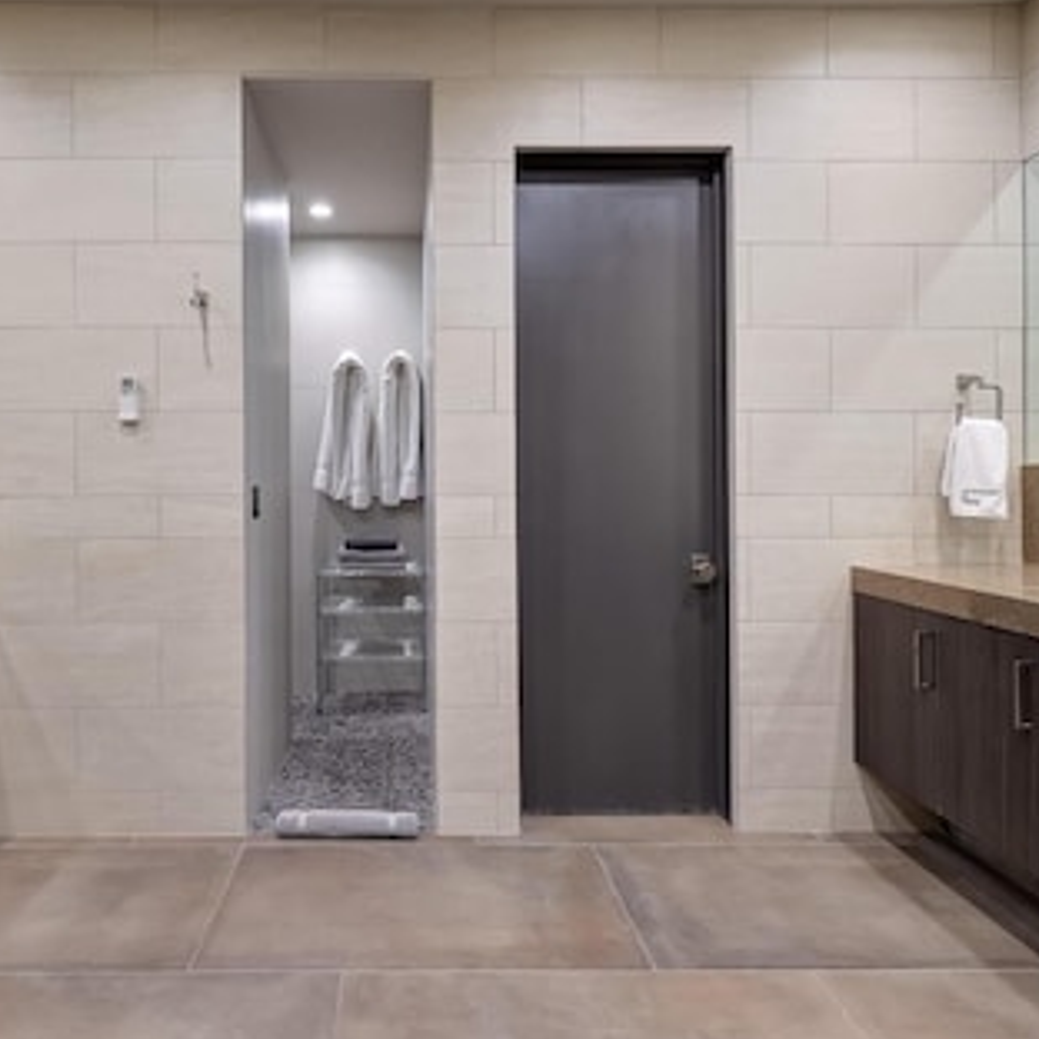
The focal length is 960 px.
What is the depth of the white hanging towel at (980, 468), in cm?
296.9
